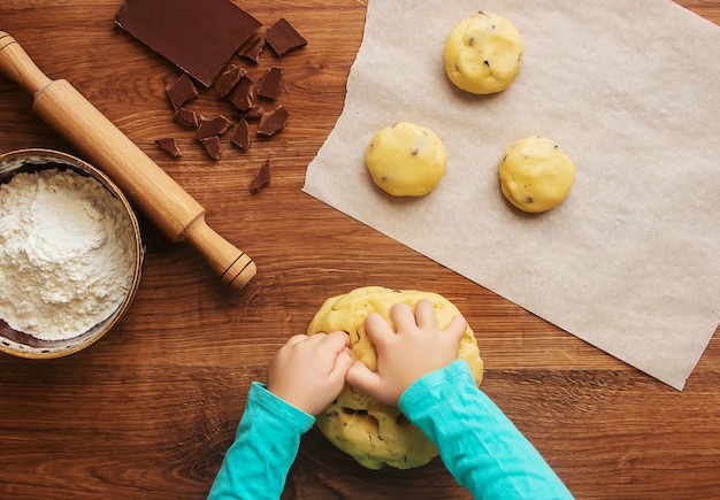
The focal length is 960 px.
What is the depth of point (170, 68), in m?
0.755
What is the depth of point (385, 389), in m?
0.659
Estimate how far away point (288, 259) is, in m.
0.747
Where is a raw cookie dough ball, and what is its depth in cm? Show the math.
Pixel: (362, 410)
Endpoints: (378, 468), (381, 289)
Size in the image = sqrt((381 - 378)^2 + (468 - 289)^2) = 179 px
Actual size: about 12.8 cm
Distance from the camera = focal length * actual size / size in the image = 960 * 12.8 / 179 = 68.6 cm
